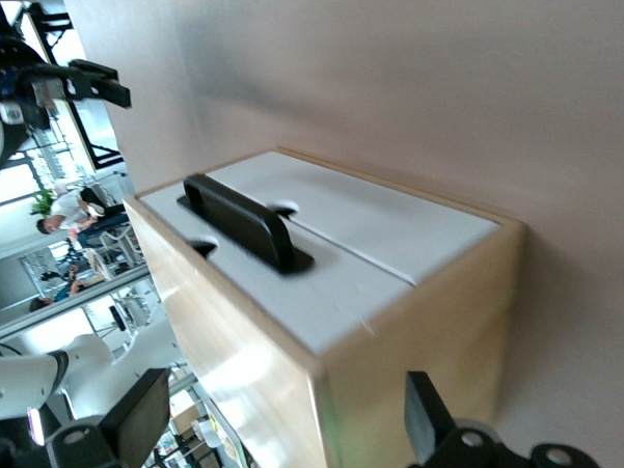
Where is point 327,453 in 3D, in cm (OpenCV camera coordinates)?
(0.9, 12.9, 23.5)

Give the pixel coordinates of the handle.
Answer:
(243,221)

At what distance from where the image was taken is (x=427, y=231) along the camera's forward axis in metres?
0.300

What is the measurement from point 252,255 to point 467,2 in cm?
22.9

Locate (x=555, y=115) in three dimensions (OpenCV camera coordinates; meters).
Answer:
(0.154, -0.075, 0.249)

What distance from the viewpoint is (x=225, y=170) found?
1.549 ft

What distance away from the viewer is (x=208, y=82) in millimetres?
629

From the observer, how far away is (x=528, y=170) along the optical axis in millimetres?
277

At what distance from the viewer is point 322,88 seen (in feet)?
1.378

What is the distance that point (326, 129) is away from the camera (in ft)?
1.450

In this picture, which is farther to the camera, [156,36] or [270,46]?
[156,36]

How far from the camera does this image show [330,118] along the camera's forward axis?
1.406 feet

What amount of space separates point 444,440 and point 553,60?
0.234 meters

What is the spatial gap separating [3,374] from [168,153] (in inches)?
21.20

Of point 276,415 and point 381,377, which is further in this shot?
point 276,415

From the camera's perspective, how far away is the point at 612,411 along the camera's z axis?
300 millimetres

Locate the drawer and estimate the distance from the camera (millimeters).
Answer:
[335, 305], 243 millimeters

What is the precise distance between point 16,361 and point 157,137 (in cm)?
55.1

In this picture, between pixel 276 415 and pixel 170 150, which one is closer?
pixel 276 415
